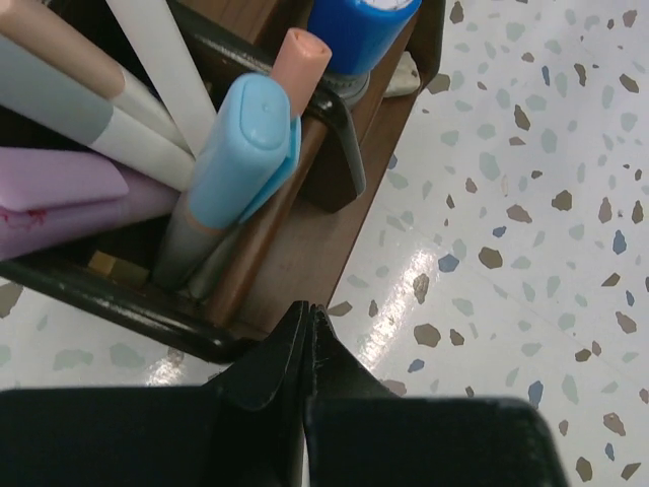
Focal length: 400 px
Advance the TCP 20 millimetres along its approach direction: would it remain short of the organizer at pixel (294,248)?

yes

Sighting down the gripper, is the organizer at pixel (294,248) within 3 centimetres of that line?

yes

